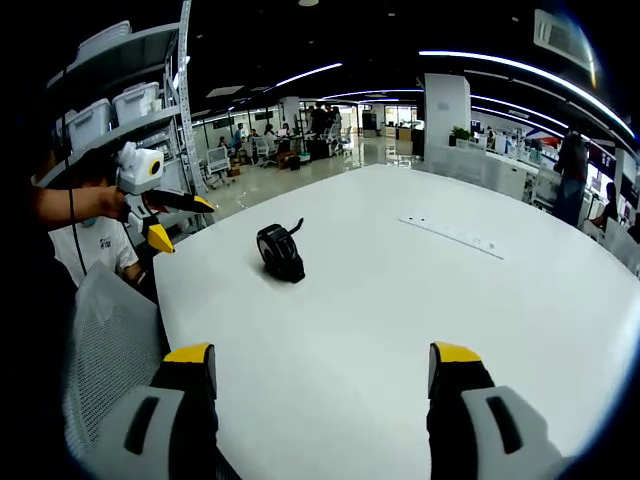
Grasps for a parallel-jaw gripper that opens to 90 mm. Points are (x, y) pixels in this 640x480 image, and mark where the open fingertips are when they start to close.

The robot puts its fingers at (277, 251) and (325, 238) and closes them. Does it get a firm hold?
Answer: No

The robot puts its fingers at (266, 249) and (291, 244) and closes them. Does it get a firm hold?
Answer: No

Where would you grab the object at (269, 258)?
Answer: [[253, 252], [301, 239]]

